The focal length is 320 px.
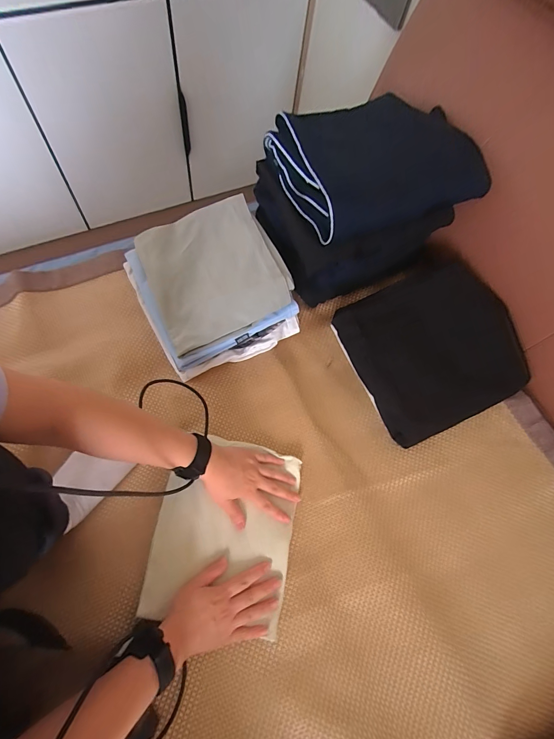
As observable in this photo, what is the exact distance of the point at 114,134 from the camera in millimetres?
1129

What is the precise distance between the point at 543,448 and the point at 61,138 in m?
1.59

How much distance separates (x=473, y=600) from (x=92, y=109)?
152.8 centimetres

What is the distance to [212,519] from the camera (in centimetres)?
44.7

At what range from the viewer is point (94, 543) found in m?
0.44

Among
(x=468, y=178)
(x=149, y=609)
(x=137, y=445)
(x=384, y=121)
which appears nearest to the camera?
(x=137, y=445)

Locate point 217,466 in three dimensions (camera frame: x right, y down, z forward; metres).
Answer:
(-0.086, 0.142, 0.434)

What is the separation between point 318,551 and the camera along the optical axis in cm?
45.1

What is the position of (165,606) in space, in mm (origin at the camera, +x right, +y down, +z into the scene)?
(-148, 317, 376)

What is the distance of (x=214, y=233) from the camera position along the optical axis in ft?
1.92

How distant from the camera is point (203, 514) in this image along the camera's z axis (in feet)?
1.47

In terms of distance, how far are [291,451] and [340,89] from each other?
1173 millimetres

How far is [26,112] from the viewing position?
40.89 inches

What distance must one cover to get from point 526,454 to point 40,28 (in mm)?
1376

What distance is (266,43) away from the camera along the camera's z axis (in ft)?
3.40

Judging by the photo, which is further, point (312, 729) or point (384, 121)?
point (384, 121)

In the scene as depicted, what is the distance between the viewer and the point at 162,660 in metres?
0.30

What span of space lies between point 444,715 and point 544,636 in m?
0.18

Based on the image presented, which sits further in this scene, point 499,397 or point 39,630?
point 499,397

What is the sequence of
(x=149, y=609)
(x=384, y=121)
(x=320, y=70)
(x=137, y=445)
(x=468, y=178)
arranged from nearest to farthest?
(x=137, y=445)
(x=149, y=609)
(x=468, y=178)
(x=384, y=121)
(x=320, y=70)

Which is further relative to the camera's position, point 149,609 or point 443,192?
point 443,192

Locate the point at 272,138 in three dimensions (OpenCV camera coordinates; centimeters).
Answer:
(-1.2, -36.0, 56.0)

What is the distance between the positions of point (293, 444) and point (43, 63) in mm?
1186
